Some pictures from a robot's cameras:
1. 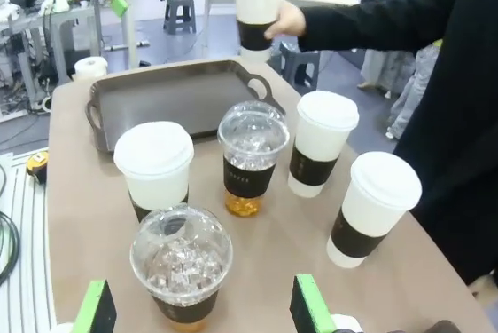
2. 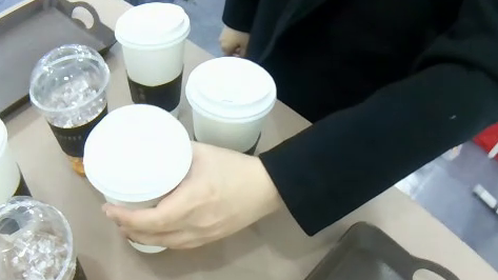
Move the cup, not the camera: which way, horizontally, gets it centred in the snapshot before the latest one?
left
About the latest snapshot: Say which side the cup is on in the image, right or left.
left
